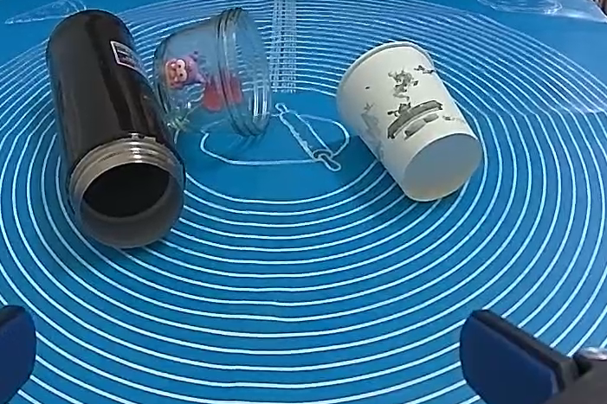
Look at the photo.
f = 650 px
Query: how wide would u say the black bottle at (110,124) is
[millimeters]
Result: 58 mm
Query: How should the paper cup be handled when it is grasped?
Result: Gently, to avoid crushing it.
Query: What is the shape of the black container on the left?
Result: It is a long cylinder with a round opening at one end.
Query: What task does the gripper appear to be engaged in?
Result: The gripper appears to be positioned to pick up or rearrange containers lying on a mat.
